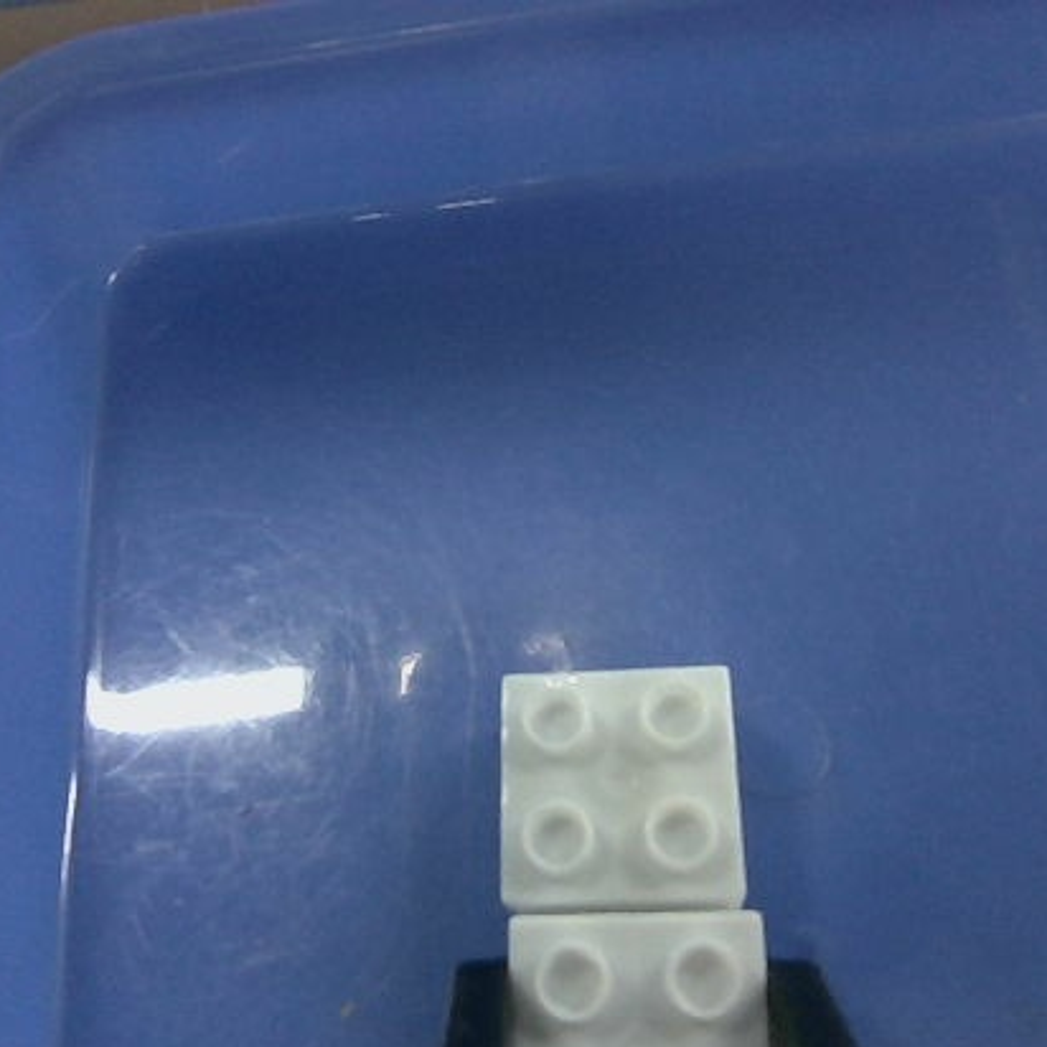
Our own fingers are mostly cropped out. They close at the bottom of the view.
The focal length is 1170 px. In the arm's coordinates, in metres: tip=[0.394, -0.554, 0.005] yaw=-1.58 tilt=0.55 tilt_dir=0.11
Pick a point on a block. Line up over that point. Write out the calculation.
Block: pixel (621, 806)
Spot straight below the gripper: (638, 1043)
Offset right in the image: about 0.000 m
Offset up in the image: about 0.028 m
Image right, in the arm's axes = (cos(yaw), sin(yaw)) = (cos(-1.58), sin(-1.58)) = (-0.009, -1.000)
Image up, in the arm's axes = (-sin(yaw), cos(yaw)) = (1.000, -0.009)
Move = offset right * image right + offset up * image up = 0.000 * (-0.009, -1.000) + 0.028 * (1.000, -0.009) = (0.028, 0.000) m
Target = tip + move = (0.394, -0.554) + (0.028, 0.000) = (0.422, -0.554) m
Distance to move = sqrt(0.028^2 + 0.000^2) = 0.028 m
Lined up to begin with (within 0.02 m)? 0.028 >= 0.02, so no
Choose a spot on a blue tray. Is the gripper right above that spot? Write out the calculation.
Blue tray: pixel (354, 362)
Spot straight below the gripper: (638, 1043)
Offset right in the image: about -0.046 m
Offset up in the image: about 0.118 m
Image right, in the arm's axes = (cos(yaw), sin(yaw)) = (cos(-1.58), sin(-1.58)) = (-0.009, -1.000)
Image up, in the arm's axes = (-sin(yaw), cos(yaw)) = (1.000, -0.009)
Move = offset right * image right + offset up * image up = -0.046 * (-0.009, -1.000) + 0.118 * (1.000, -0.009) = (0.118, 0.045) m
Target = tip + move = (0.394, -0.554) + (0.118, 0.045) = (0.512, -0.509) m
Distance to move = sqrt(0.118^2 + 0.045^2) = 0.126 m
Lined up (within 0.02 m)? 0.126 >= 0.02, so no
